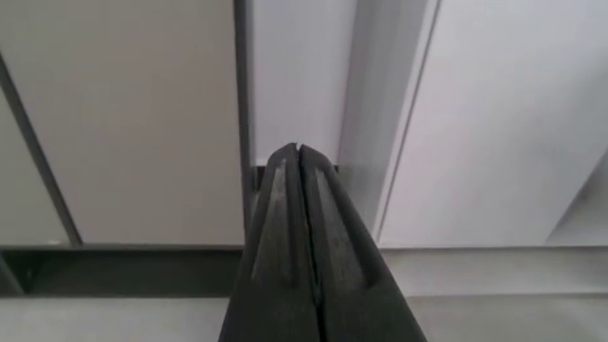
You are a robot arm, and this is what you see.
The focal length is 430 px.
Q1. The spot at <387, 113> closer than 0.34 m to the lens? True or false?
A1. false

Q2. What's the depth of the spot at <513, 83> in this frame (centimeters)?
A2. 42.9 cm

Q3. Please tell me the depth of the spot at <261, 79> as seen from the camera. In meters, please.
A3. 0.687 m

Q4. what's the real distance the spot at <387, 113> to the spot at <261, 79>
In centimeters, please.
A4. 27.0 cm

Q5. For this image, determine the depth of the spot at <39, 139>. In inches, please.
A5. 17.0 in

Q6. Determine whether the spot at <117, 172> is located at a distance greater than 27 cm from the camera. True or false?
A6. true

